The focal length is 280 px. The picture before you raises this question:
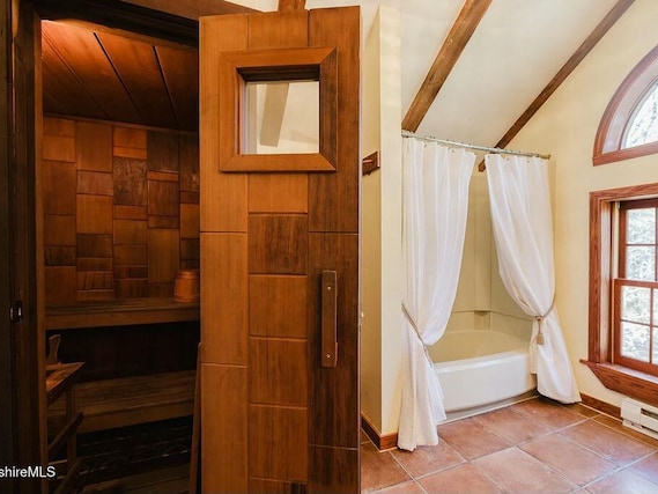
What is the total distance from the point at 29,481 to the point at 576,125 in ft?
12.1

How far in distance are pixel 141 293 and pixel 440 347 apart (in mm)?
2635

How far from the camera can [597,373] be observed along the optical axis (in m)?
2.09

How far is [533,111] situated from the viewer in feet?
8.27

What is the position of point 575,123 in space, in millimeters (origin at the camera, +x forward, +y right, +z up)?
(2257, 2029, 1017)

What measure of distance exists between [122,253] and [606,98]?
12.1ft

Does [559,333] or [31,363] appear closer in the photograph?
[31,363]

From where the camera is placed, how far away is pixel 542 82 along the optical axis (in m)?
2.36

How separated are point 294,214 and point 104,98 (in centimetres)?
155

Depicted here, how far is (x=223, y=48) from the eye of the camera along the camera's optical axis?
3.07ft

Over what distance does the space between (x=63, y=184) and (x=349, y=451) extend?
2236 mm

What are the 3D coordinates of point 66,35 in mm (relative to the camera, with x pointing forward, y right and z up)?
(1185, -1083, 874)

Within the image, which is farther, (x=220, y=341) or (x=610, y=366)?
(x=610, y=366)

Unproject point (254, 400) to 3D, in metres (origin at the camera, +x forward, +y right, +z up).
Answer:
(0.96, -0.25, -0.53)

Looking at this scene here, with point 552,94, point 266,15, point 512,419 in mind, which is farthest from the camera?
point 552,94

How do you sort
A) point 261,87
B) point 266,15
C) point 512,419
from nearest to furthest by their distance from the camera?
point 266,15
point 261,87
point 512,419

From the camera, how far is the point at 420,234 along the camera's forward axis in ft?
6.23

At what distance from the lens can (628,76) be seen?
1951 mm

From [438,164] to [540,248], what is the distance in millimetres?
1204

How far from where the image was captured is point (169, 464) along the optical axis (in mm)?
1565

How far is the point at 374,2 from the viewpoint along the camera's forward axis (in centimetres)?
176

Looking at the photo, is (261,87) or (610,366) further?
(610,366)

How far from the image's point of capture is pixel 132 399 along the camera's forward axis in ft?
5.17
